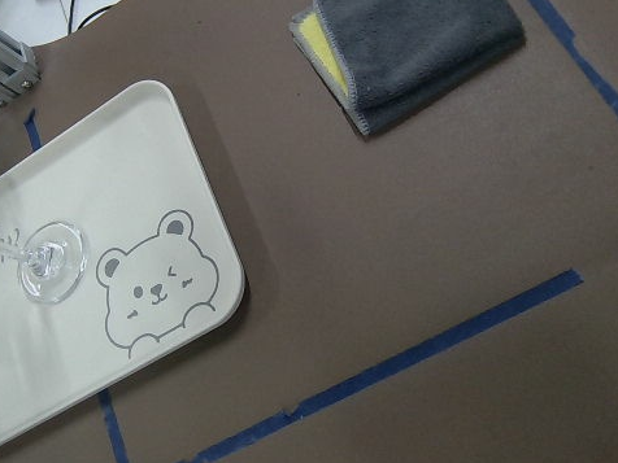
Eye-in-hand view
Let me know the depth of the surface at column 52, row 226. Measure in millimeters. The camera is 495 millimeters from the surface at column 52, row 226.
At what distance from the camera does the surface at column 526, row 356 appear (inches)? It's 13.7 inches away.
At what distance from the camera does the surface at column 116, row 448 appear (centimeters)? It's 42.1 centimeters away.
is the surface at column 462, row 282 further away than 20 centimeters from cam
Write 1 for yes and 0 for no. 1
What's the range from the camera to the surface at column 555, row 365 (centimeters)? 34.0 centimeters, roughly.
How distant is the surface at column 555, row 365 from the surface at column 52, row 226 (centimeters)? roughly 39.2 centimeters
